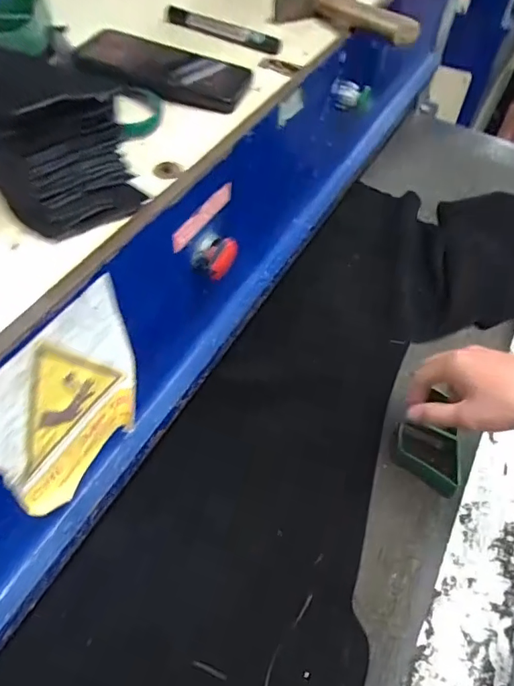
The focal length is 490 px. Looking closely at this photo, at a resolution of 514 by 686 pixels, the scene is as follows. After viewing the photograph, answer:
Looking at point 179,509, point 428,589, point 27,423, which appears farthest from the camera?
point 179,509

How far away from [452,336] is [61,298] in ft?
1.806

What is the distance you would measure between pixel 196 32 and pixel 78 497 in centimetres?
48.1

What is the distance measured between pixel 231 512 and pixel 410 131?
0.874 meters

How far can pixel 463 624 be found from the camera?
0.489 meters

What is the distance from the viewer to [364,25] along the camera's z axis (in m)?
0.514

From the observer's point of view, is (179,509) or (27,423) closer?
(27,423)

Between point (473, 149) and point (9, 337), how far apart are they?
1067 mm

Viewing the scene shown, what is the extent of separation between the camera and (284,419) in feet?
2.077

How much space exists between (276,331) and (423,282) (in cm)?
23.5

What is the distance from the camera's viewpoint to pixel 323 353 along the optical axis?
65.4 centimetres

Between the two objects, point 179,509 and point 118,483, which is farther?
point 179,509

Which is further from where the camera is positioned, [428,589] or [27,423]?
[428,589]

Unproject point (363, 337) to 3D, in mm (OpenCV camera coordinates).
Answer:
(142, -7, 650)

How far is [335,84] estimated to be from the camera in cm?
54.7

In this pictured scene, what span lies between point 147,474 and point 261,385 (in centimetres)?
18.7

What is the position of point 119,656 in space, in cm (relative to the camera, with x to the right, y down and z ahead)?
(-13.0, 29.7, 46.0)

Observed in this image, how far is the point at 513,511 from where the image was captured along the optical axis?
55.9 centimetres

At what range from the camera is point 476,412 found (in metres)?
0.415

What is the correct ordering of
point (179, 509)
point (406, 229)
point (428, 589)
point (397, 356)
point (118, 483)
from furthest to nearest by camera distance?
point (406, 229) > point (397, 356) > point (179, 509) > point (428, 589) > point (118, 483)

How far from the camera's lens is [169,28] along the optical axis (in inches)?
20.79

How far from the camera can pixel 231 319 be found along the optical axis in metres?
0.536

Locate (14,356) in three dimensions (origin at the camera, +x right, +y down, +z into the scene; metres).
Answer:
(-0.138, 0.007, 0.277)
